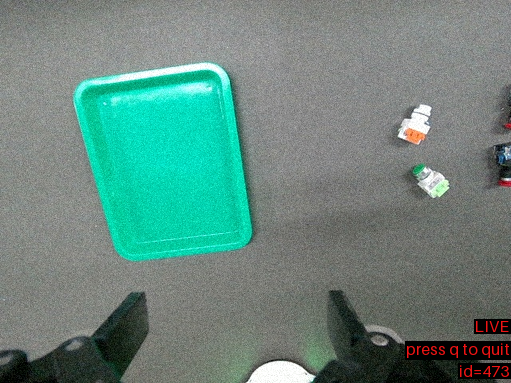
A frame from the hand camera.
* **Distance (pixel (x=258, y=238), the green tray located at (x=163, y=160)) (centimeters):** 23
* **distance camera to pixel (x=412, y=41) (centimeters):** 51
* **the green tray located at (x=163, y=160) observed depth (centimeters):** 56
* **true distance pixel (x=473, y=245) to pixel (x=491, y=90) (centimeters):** 29
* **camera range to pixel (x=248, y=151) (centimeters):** 56
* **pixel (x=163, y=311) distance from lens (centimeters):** 66
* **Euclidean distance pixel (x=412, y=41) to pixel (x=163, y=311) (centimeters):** 70
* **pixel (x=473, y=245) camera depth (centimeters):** 61
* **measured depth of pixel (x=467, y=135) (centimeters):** 55
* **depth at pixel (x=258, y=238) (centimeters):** 61
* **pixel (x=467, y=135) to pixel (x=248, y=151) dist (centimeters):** 39
